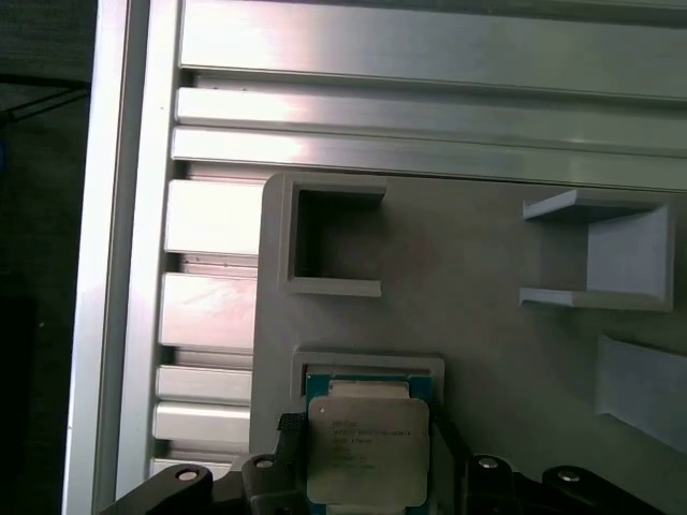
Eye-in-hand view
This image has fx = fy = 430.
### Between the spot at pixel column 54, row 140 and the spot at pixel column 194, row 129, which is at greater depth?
That's the spot at pixel column 54, row 140.

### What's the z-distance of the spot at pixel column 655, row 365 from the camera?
Close to 14.5 centimetres.

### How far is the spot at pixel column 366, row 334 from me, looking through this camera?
Roughly 17.4 centimetres.

